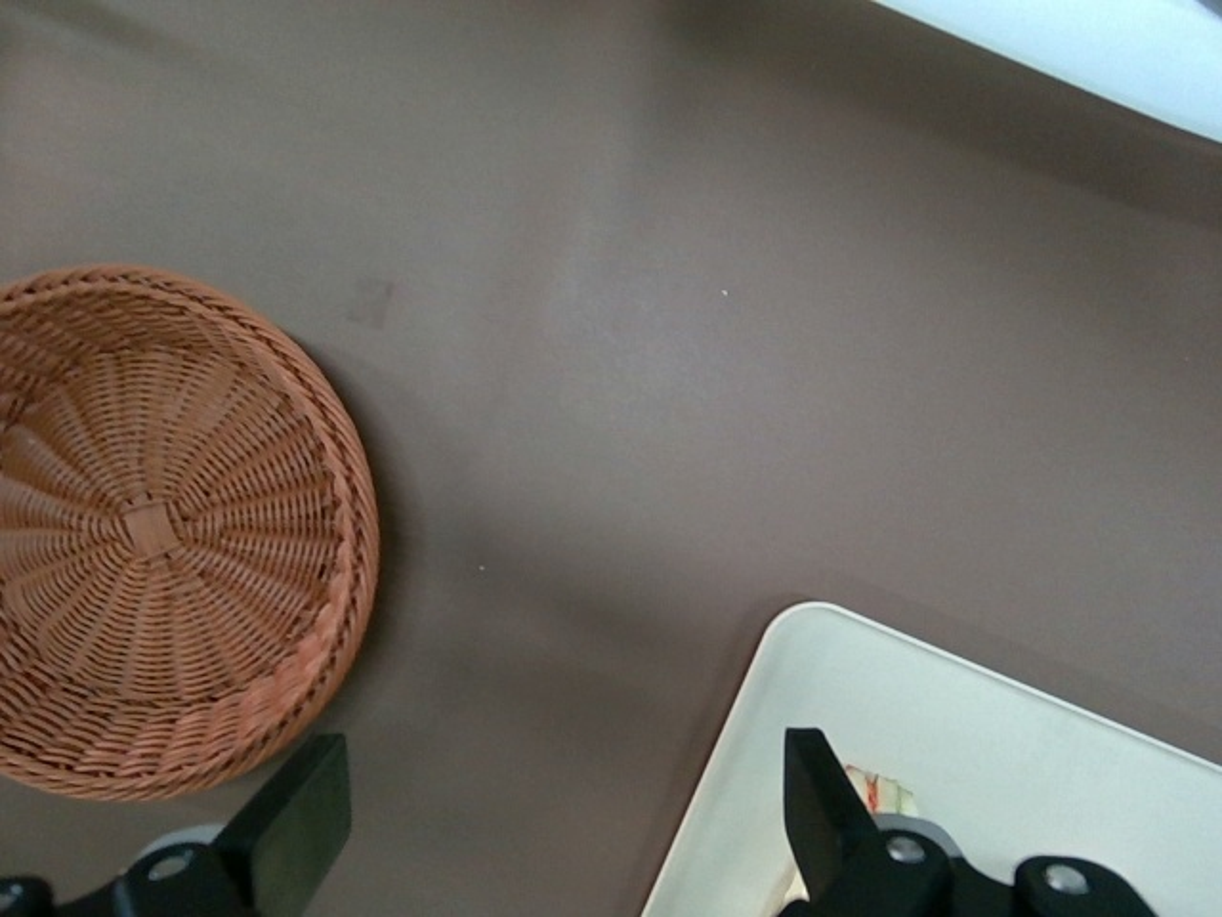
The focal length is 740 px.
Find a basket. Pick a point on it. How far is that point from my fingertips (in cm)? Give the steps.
Where the fingertips would meet: pixel (561, 706), depth ≈ 16.3 cm
Basket: pixel (153, 535), depth ≈ 44.6 cm
Forward = object depth - fingertip depth = 44.6 - 16.3 = 28.3 cm
Right of the fingertips ≈ -26.9 cm
Down from the fingertips ≈ -1.2 cm
Distance = √(forward² + right² + down²) = √(28.3² + (-26.9)² + (-1.2)²) = 39.1 cm
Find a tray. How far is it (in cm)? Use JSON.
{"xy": [993, 765], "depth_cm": 44.9}
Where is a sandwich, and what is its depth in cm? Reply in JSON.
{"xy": [888, 788], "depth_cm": 45.0}
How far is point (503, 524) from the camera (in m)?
0.455
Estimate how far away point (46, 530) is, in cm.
45.0
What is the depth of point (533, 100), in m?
0.446
